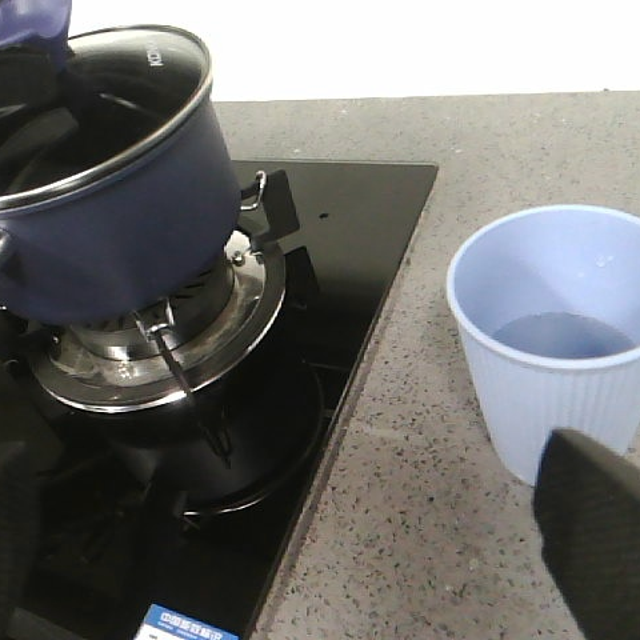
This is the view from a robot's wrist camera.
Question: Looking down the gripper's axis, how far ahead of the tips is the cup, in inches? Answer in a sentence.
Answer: Projected onto the approach axis, the distance from the fingertips to the cup comes to 7 inches.

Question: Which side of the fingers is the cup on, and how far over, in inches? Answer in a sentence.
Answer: Compared with the fingertips, the cup sits off to the side by 5 inches right.

